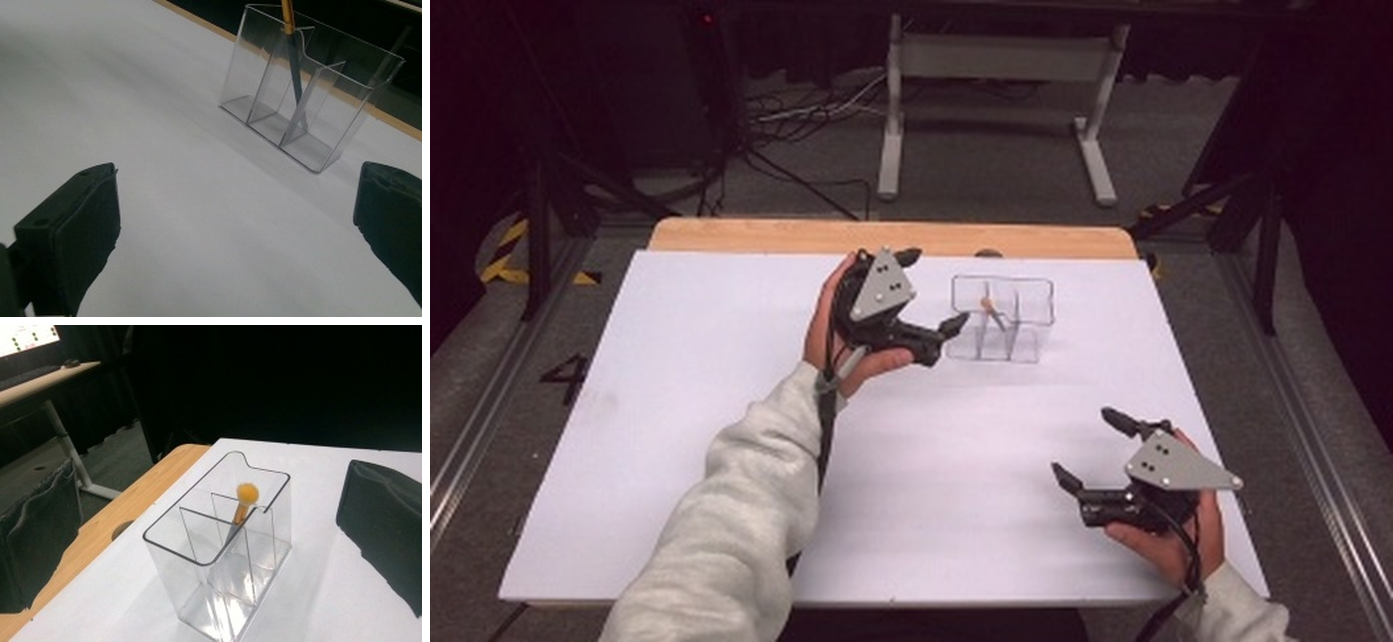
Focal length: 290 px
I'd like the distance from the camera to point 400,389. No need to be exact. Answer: Estimated at 33 inches.
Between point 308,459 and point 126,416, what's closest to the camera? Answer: Point 308,459, it seems.
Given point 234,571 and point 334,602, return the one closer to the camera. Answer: Point 234,571, it seems.
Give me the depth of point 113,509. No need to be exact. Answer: Around 18 inches.
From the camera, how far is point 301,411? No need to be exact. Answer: Somewhere near 41 inches.
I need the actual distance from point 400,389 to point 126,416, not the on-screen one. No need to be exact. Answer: Approximately 83 inches.
